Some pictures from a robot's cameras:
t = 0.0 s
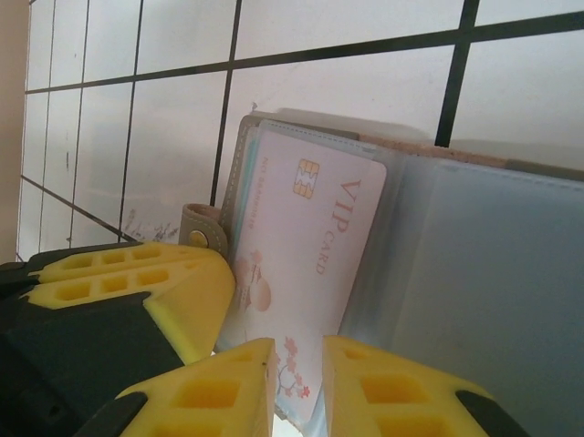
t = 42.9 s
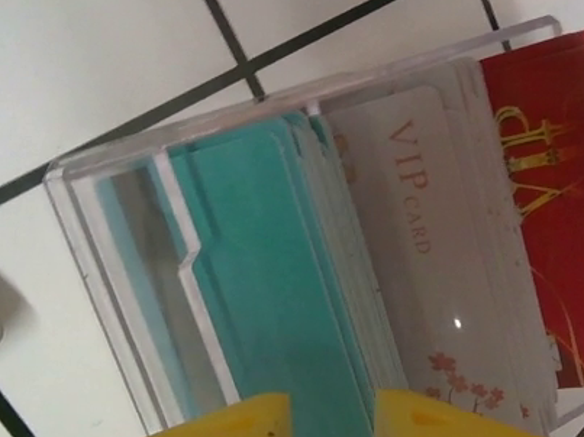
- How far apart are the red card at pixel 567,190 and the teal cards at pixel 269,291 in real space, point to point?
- 2.9 inches
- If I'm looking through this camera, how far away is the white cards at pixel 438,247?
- 4.9 inches
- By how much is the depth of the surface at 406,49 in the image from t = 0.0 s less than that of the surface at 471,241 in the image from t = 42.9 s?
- 0.8 inches
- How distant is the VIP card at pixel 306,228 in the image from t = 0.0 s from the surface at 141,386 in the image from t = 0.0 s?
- 2.5 inches
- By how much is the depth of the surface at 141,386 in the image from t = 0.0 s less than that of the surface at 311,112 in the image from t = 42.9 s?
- 2.1 inches
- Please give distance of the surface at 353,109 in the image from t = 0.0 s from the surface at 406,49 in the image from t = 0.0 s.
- 0.9 inches
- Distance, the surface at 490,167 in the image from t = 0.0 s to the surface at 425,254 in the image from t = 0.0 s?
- 1.0 inches
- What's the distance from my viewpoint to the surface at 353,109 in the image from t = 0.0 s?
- 4.5 inches
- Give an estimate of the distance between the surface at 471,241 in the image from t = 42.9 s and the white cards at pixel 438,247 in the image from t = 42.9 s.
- 0.3 inches
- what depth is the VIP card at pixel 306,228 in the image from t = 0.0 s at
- 4.5 inches
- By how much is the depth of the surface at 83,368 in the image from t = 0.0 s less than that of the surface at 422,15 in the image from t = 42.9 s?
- 3.6 inches
